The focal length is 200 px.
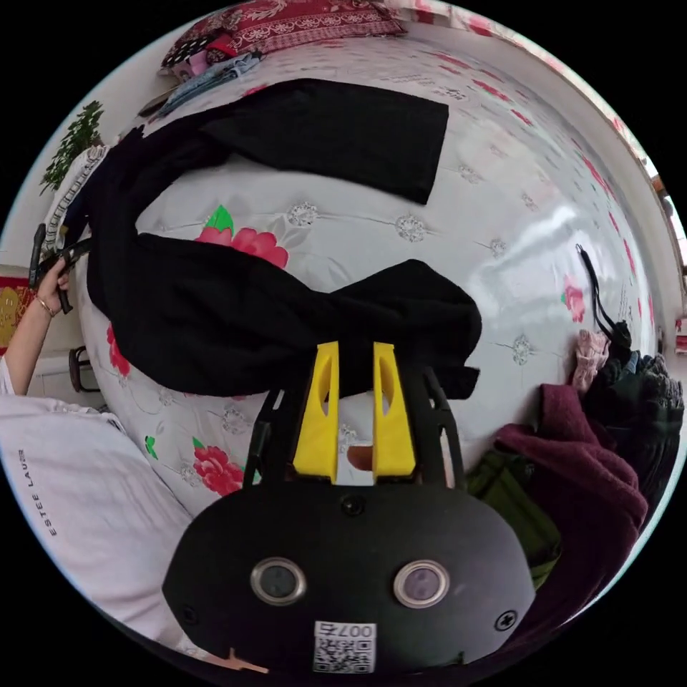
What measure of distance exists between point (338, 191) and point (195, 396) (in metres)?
0.343

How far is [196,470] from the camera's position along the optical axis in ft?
0.785

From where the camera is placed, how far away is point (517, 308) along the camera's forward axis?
0.219 metres

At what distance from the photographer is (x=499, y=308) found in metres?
0.220

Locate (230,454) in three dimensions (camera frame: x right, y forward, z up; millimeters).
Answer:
(-161, 234, -145)

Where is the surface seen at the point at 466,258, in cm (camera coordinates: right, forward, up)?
(15.8, 21.9, 11.9)

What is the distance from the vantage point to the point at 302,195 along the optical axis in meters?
0.224

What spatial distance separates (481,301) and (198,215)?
1.445 feet

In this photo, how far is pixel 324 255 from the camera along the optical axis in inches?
8.86

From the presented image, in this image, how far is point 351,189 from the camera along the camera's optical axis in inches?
8.72

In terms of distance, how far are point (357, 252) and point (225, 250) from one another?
16.7 cm

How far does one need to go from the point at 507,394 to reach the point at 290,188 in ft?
1.372

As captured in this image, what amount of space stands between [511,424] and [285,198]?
45.0 centimetres

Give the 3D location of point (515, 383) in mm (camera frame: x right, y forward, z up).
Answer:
(242, 222, -47)

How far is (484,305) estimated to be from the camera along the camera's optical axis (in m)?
0.221

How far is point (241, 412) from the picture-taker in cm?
22.9

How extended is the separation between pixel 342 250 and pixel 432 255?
0.112m

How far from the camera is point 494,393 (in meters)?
0.223
